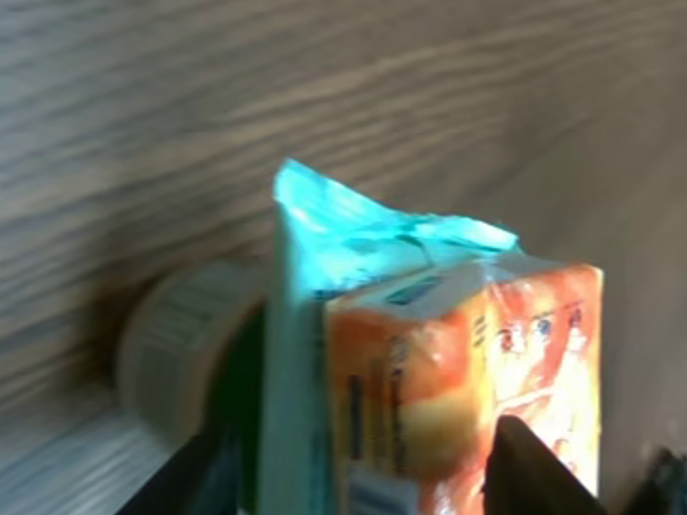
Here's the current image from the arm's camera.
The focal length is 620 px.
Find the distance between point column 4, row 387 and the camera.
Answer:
~17.6 centimeters
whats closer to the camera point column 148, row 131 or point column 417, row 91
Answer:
Point column 148, row 131
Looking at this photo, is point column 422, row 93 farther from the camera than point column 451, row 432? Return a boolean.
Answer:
True
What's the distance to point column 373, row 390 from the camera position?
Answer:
~9.8 centimeters
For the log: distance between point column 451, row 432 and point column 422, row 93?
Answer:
~20.7 centimeters
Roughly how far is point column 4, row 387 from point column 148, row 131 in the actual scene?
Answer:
~8.6 centimeters
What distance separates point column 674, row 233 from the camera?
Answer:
~47.6 centimeters
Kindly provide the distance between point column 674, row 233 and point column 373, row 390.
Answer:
~45.7 centimeters
